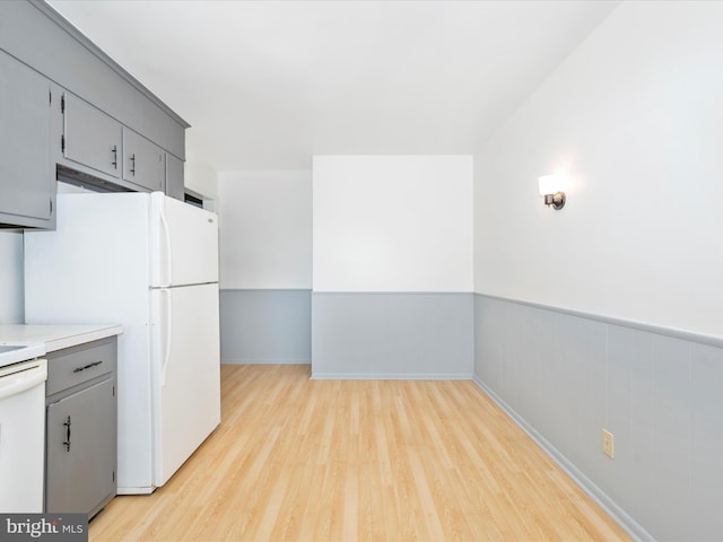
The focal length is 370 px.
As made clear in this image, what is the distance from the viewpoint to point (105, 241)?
6.63ft

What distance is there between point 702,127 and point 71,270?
2945mm

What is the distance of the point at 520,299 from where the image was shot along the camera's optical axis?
2.97 m

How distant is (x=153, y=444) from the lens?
81.1 inches

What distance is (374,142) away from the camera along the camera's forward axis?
376 centimetres

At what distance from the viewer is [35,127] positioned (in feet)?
5.61

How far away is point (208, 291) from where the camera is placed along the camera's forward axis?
8.86ft

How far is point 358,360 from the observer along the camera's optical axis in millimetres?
4203

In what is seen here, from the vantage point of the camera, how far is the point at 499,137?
340 cm

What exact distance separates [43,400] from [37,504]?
1.25 feet

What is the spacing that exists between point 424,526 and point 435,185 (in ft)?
10.8

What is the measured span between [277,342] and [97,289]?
2969mm

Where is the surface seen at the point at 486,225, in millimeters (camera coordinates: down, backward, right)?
(-463, -3781, 1263)

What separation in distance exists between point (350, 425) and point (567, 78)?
2828mm

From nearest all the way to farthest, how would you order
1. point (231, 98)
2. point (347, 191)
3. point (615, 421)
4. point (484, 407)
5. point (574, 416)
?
1. point (615, 421)
2. point (574, 416)
3. point (231, 98)
4. point (484, 407)
5. point (347, 191)

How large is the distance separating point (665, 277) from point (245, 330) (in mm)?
4382

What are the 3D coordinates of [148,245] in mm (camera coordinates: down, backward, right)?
(-139, -2047, -1167)

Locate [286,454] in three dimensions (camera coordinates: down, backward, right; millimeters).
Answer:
(1225, -2494, -501)

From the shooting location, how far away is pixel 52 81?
181 centimetres

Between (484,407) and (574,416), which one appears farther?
(484,407)

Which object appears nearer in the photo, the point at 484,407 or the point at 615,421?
the point at 615,421

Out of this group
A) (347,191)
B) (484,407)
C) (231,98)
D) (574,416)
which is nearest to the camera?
(574,416)

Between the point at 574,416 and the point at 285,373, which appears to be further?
the point at 285,373
